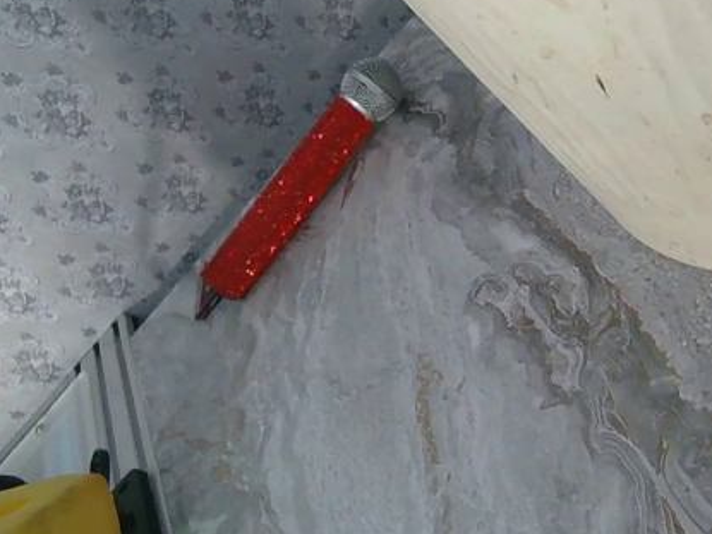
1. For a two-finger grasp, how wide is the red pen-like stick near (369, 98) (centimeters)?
4.0
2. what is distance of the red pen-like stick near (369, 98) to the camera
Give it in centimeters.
53.4
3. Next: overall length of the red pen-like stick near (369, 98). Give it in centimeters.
26.6
